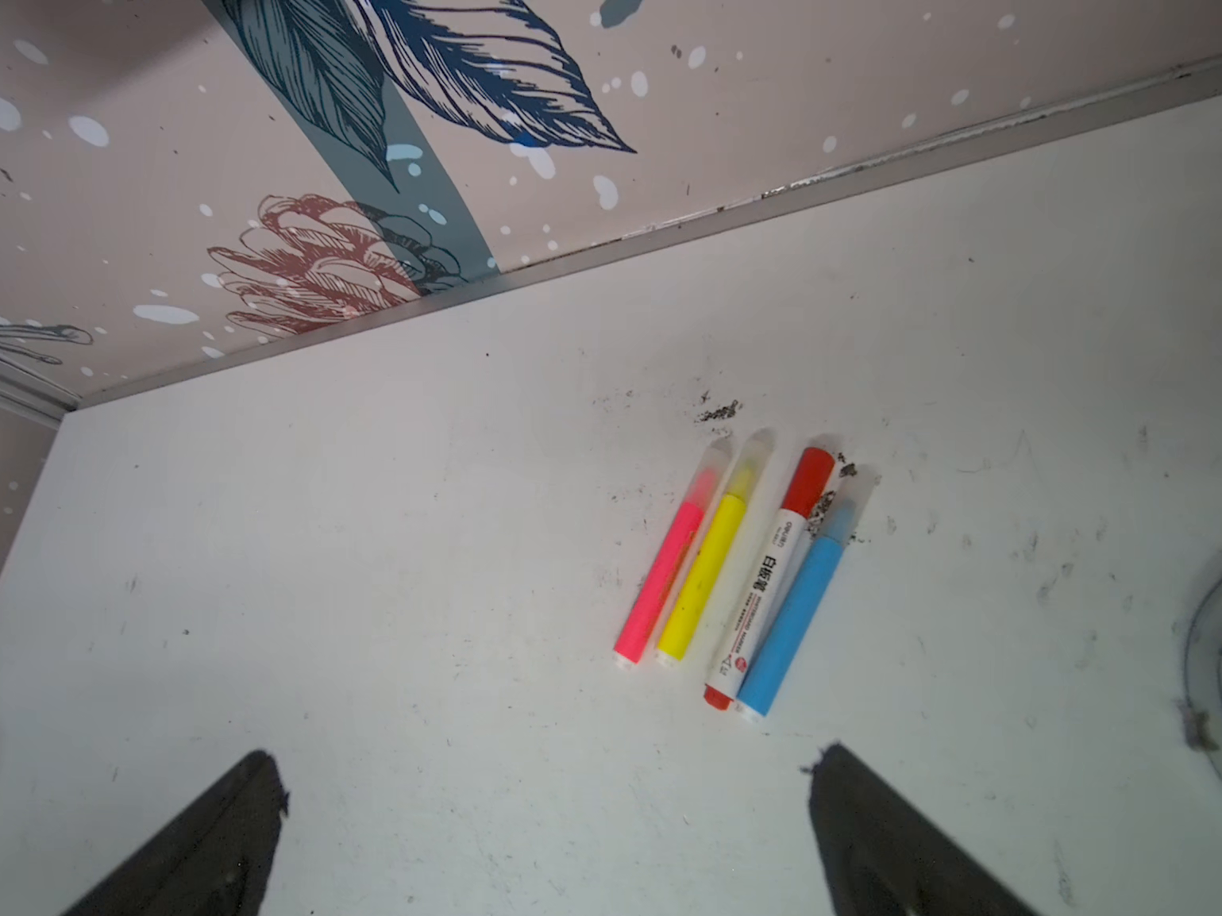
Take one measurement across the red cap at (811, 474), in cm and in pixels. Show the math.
Actual size ≈ 3.7 cm
Edges: (796, 512), (822, 449)
Size in the image = √((822 − 796)² + (512 − 449)²) = 68 px
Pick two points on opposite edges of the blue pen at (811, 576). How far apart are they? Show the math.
Actual size ≈ 14.6 cm
Edges: (746, 717), (863, 467)
Size in the image = √((863 − 746)² + (717 − 467)²) = 276 px
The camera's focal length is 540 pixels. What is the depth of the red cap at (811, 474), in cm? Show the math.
Distance from the camera = focal length × actual size / size in the image = 540 × 3.7 / 68 = 29.4 cm
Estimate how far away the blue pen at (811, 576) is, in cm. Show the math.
Distance from the camera = focal length × actual size / size in the image = 540 × 14.6 / 276 = 28.6 cm
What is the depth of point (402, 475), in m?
0.43
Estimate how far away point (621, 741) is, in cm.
30.1
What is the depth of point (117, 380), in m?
0.67
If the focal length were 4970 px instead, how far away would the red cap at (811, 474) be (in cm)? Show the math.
Distance from the camera = focal length × actual size / size in the image = 4970 × 3.7 / 68 = 270.4 cm
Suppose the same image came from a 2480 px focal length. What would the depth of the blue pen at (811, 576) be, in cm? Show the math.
Distance from the camera = focal length × actual size / size in the image = 2480 × 14.6 / 276 = 131.2 cm
